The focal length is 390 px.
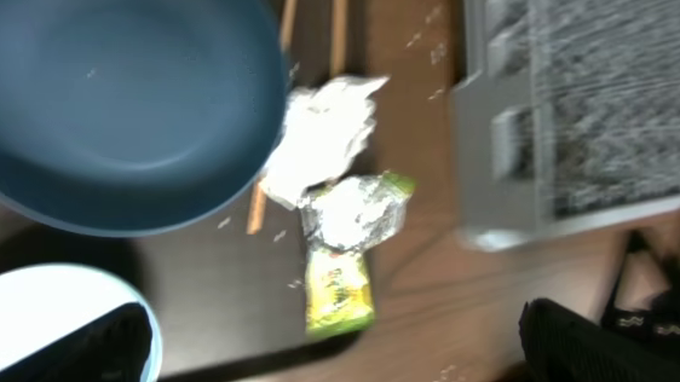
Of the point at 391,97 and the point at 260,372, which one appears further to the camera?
the point at 391,97

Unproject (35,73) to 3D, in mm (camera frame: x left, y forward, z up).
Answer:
(197, 248, 76)

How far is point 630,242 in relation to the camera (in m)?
0.27

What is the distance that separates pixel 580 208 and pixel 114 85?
483 mm

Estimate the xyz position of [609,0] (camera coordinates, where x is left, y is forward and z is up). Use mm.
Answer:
(-297, 427, 210)

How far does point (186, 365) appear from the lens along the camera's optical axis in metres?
0.30

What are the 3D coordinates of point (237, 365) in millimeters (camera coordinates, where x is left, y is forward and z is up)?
(84, 322, -143)

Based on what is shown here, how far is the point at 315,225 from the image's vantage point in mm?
335

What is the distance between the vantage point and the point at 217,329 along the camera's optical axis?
1.029ft

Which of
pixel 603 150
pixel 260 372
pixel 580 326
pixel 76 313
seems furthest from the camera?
pixel 603 150

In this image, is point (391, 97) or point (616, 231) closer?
point (391, 97)

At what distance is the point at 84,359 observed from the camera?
0.233 ft

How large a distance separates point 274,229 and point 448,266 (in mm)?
197

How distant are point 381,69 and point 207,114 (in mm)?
167

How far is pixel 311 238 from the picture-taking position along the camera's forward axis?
1.098 ft

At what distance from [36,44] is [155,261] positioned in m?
0.17

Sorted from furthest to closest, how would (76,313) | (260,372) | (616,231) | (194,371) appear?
(616,231) → (260,372) → (194,371) → (76,313)

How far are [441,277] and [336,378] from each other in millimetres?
145

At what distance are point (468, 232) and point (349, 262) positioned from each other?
0.463 feet

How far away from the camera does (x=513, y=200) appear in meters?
0.36

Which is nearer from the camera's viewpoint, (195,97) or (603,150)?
(195,97)

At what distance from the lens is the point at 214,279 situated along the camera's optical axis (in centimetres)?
31.1

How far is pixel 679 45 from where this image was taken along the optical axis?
0.49 meters
